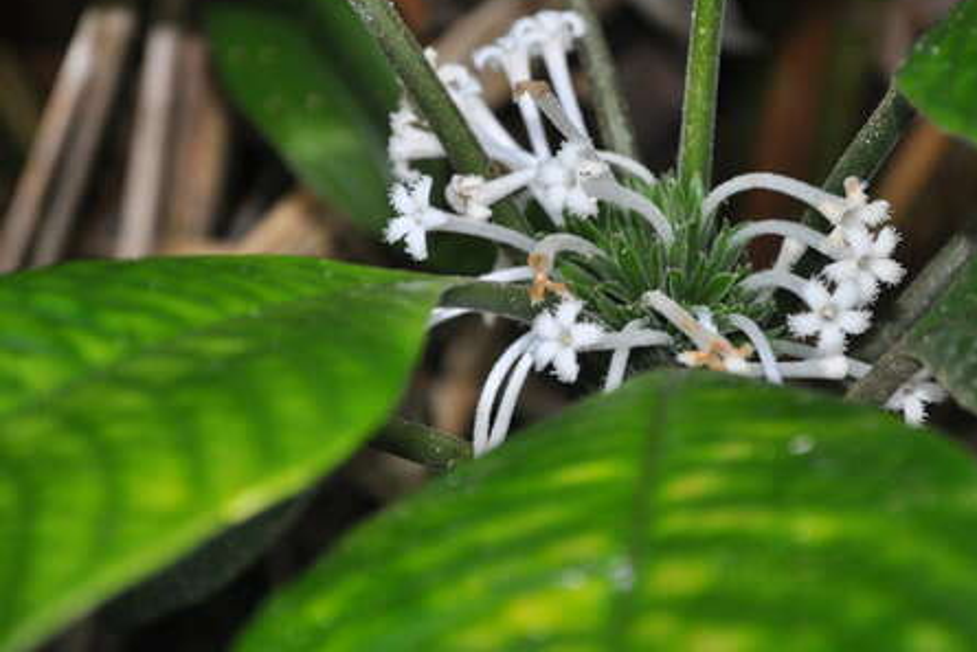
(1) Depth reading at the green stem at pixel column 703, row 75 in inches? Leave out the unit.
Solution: 10.6
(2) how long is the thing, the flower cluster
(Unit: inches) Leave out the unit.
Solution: 2.8
